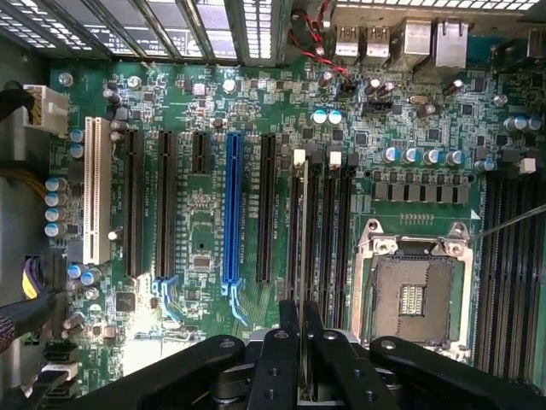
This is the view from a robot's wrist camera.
(1) Give the depth of the motherboard seen at column 204, row 223 relative to the camera. Answer in meters. Digits only.
Solution: 0.211
(2) Which is closer to where the photo was taken from, point column 237, row 30 or point column 530, row 384?
Solution: point column 237, row 30
(3) If you stretched a string from the motherboard seen at column 204, row 223 straight to the CPU socket seen at column 416, row 295, how long would it be? Answer in meters. Digits only.
Solution: 0.143
(4) Relative to the camera, is point column 280, row 381 farther off than point column 484, row 169? Write 1 for yes and 0 for no.
Solution: 0
